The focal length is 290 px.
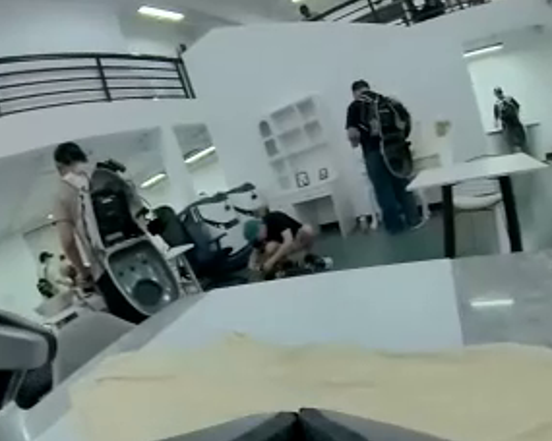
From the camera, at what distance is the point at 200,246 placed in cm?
313.4

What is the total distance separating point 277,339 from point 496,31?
5.880 metres

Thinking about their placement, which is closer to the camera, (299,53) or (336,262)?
(336,262)

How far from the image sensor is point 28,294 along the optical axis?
561.4 centimetres

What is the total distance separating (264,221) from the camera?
2.919 m

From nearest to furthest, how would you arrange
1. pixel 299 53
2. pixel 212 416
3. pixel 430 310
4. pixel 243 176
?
pixel 212 416 < pixel 430 310 < pixel 299 53 < pixel 243 176

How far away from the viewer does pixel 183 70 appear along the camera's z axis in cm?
515.7

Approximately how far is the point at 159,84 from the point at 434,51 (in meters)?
4.255

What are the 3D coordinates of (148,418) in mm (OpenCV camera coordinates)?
(-212, 309, 385)

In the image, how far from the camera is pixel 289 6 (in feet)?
24.843

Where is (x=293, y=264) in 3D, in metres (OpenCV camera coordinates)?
(0.176, 0.446, 2.975)

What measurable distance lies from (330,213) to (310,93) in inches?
68.26

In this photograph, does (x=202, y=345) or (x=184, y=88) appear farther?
(x=184, y=88)

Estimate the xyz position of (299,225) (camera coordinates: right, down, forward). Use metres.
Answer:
(0.244, 0.048, 3.093)

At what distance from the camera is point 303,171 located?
14.428ft

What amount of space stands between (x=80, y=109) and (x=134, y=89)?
114.0 centimetres

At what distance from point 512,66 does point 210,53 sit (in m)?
5.358

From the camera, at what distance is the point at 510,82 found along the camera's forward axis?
430.9 cm

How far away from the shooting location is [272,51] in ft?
13.404

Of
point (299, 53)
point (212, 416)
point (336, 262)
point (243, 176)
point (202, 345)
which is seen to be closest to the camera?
point (212, 416)

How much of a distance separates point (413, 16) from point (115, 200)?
5.762m

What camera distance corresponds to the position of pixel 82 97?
364.8 centimetres

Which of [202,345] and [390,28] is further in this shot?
[390,28]
